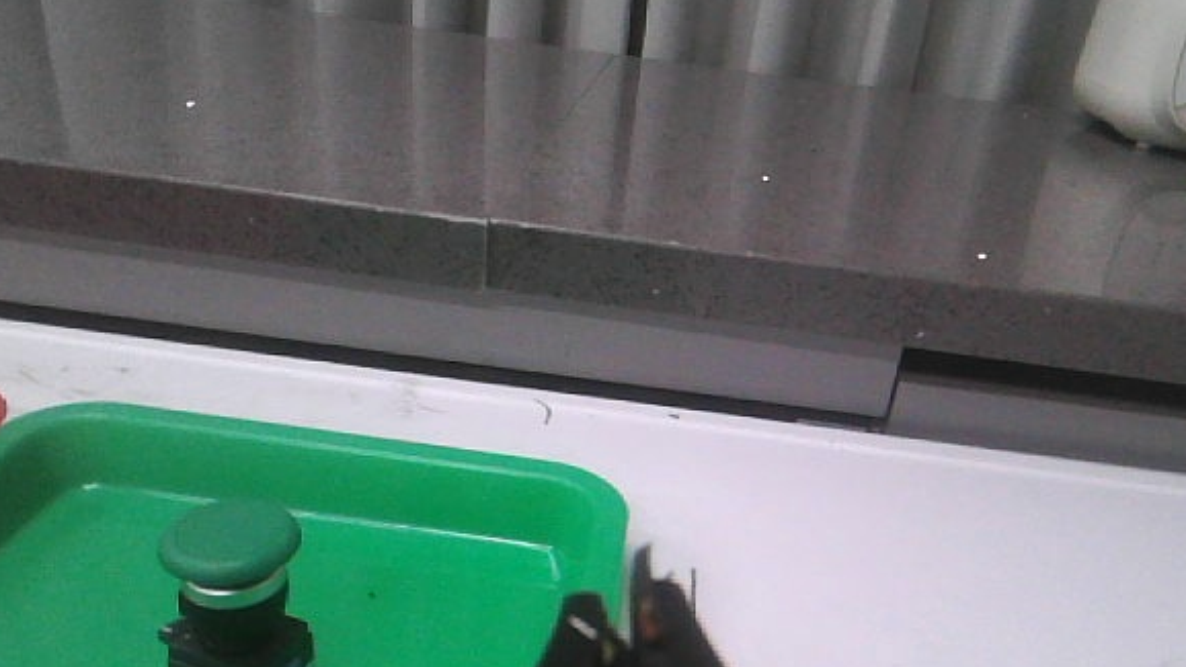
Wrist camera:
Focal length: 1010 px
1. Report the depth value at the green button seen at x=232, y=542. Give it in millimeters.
Approx. 290 mm
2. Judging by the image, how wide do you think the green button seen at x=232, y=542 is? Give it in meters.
Approx. 0.037 m
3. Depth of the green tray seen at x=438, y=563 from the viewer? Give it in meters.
Approx. 0.412 m
